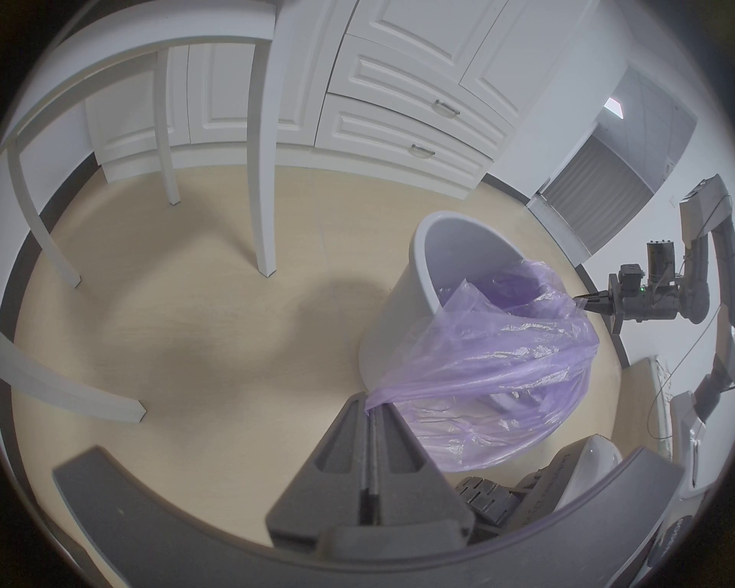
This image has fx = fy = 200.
Depth comparison between point (291, 384) and point (353, 168): which is farther?
A) point (353, 168)
B) point (291, 384)
Answer:
A
Compare point (417, 140) with point (204, 404): which one is closer to the camera?
A) point (204, 404)
B) point (417, 140)
Answer:
A
Can you tell how far point (249, 414) is from the camera?
A) 43.9 centimeters
B) 12.2 centimeters
C) 23.1 centimeters
D) 83.2 centimeters
Answer:
C
distance camera point (491, 222)
A) 383.9 centimeters
B) 149.6 centimeters
C) 93.4 centimeters
D) 239.6 centimeters
Answer:
C
Range to point (276, 186)?
A) 51.7 centimeters
B) 92.0 centimeters
C) 29.1 centimeters
D) 16.4 centimeters
Answer:
A
